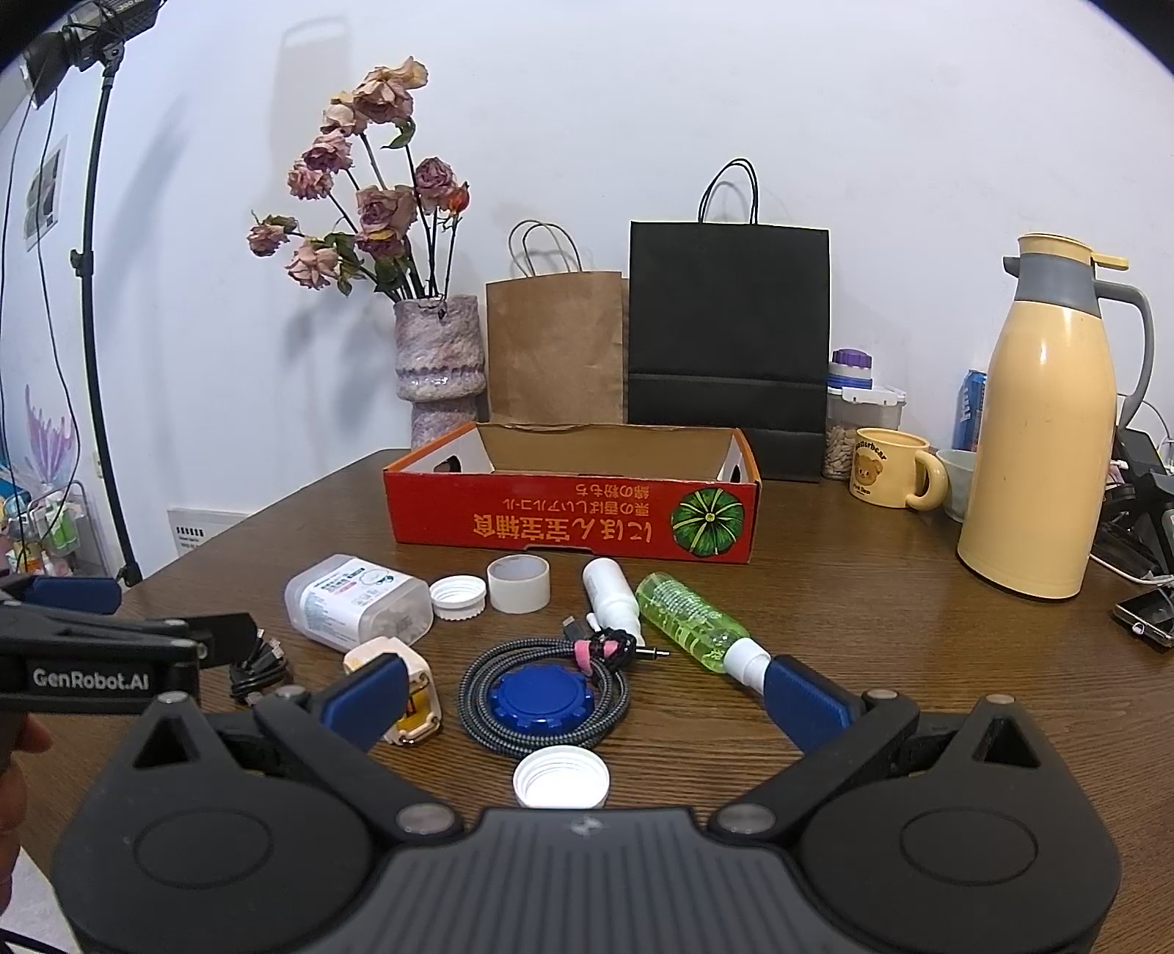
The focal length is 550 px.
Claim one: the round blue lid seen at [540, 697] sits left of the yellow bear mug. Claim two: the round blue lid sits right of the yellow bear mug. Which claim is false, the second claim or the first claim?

The second claim

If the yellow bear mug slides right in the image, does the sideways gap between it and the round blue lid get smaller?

No

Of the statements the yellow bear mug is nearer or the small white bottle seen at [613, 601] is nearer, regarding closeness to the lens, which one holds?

The small white bottle is nearer

